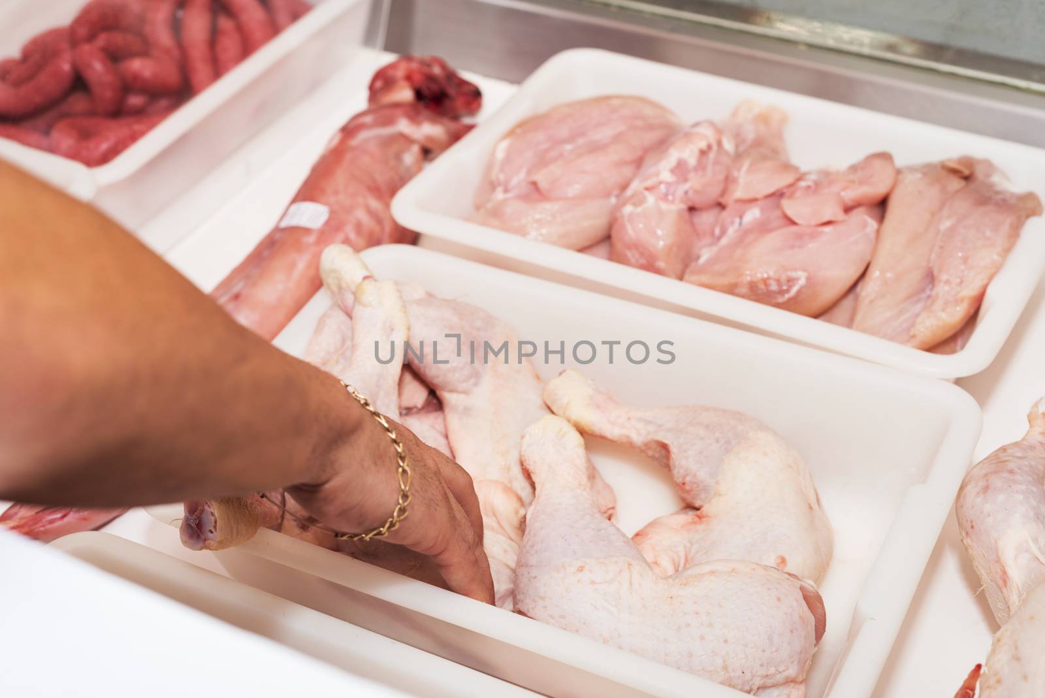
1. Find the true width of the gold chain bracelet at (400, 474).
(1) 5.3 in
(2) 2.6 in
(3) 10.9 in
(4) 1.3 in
(2) 2.6 in
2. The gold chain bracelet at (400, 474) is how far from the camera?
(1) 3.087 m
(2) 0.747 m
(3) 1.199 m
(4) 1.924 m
(2) 0.747 m
